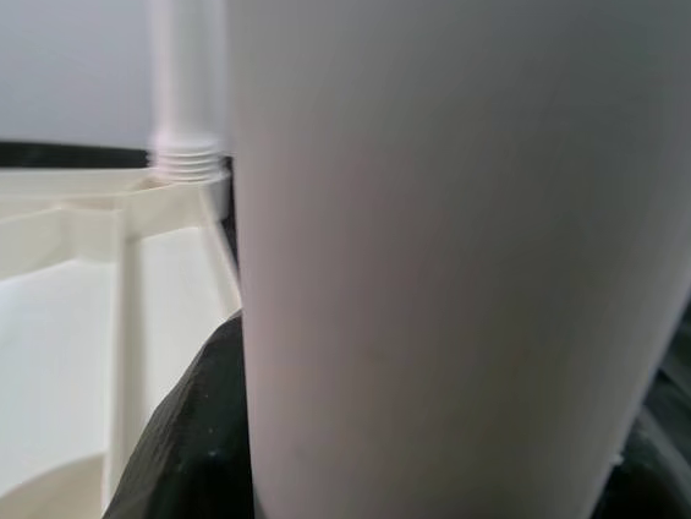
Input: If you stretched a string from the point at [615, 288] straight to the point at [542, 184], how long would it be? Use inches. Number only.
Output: 0.6
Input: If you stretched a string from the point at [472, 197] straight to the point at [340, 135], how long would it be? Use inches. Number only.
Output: 0.5
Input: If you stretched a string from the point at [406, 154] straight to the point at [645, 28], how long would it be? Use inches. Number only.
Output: 0.9
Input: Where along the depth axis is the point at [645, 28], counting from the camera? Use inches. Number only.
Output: 1.6
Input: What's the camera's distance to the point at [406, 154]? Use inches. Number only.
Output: 1.8
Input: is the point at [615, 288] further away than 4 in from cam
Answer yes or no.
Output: No
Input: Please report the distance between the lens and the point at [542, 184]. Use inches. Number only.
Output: 1.8
